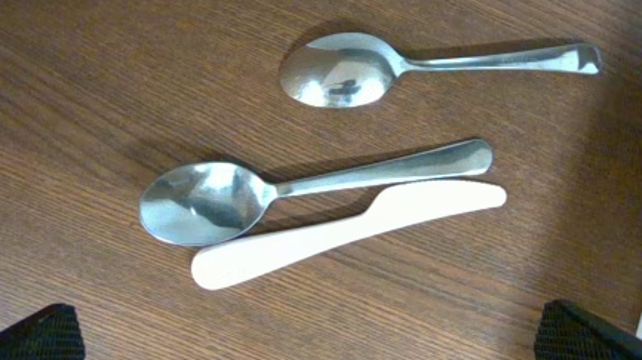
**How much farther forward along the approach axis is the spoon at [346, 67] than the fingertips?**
19.0 centimeters

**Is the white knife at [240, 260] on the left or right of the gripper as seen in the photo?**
left

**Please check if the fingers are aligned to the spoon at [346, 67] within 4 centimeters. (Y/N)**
Y

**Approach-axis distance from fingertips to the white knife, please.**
12.9 centimeters

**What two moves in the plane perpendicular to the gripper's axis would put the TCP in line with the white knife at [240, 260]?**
left 3.7 centimeters; down 8.4 centimeters

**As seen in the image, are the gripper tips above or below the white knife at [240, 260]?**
below

